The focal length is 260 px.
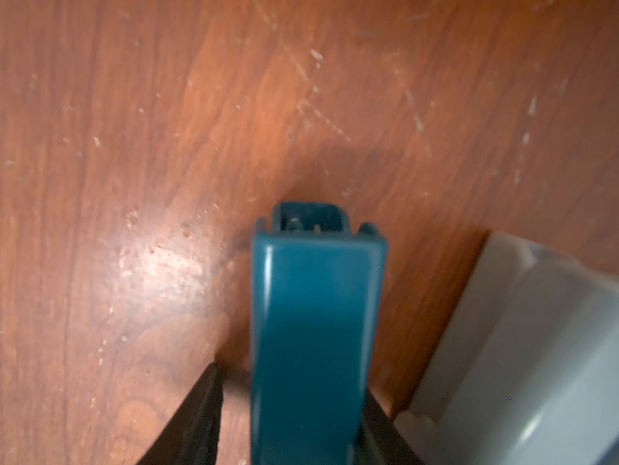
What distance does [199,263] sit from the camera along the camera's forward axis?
8.3 centimetres

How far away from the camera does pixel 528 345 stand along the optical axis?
72 millimetres

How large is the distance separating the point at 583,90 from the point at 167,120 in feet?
0.403

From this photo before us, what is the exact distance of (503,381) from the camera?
0.074m

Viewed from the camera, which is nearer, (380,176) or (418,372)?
(380,176)

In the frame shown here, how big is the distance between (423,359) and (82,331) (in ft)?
0.405

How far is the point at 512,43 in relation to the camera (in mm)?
80

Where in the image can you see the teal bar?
(318, 322)

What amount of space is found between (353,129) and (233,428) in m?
0.111

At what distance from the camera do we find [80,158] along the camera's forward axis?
2.75 inches

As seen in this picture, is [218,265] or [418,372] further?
[418,372]

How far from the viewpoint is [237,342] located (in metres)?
0.092

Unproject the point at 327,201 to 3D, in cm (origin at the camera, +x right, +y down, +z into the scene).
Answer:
(0.5, -0.9, 8.3)

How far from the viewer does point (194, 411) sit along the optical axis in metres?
0.067

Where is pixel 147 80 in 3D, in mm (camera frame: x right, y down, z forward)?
(-45, -39, 68)

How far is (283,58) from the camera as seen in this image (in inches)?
2.81

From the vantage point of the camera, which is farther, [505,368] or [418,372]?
[418,372]

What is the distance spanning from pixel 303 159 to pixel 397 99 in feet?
0.103
